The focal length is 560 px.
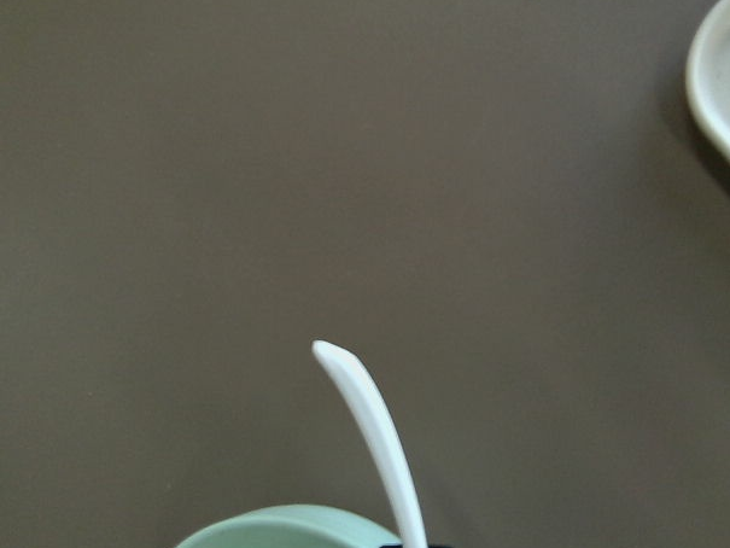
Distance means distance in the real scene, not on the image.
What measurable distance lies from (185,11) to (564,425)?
0.248m

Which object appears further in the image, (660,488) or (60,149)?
(60,149)

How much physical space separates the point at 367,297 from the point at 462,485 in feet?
0.274

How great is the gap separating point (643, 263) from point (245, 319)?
0.165m

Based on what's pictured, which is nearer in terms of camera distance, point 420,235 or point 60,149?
point 420,235

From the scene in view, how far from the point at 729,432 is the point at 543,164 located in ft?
0.369

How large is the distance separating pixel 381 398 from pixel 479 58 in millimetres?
141

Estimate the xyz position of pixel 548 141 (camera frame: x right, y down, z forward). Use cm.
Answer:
(6.9, -5.0, 20.9)

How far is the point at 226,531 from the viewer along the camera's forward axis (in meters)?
0.206

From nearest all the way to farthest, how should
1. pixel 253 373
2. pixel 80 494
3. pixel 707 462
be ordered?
pixel 707 462, pixel 253 373, pixel 80 494

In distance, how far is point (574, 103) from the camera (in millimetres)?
205

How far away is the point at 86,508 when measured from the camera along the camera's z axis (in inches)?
11.17

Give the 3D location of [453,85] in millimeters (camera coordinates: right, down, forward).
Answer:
(35, -75, 221)

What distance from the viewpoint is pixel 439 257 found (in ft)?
0.731

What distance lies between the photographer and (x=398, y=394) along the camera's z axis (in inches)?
8.97

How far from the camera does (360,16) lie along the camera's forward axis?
9.25 inches

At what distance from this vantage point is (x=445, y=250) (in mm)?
222

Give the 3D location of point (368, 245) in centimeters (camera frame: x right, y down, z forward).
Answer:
(0.2, -1.2, 23.3)

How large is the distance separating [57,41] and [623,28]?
274mm

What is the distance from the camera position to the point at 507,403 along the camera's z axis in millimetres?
213

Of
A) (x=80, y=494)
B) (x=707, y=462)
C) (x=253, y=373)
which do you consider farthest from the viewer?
(x=80, y=494)

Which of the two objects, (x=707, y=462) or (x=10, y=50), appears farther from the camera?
(x=10, y=50)

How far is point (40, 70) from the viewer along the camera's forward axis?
29.7cm
